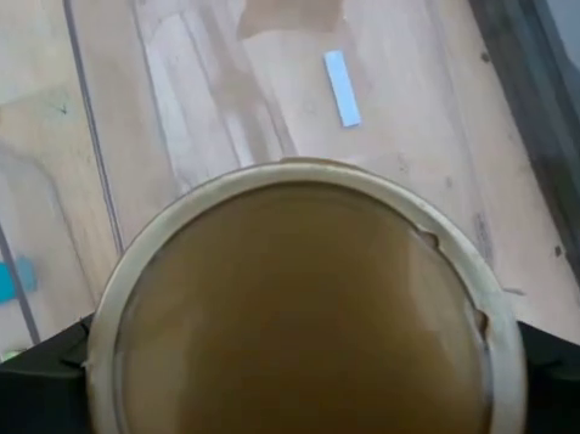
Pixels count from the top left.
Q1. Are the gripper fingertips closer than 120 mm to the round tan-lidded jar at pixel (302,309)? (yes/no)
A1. yes

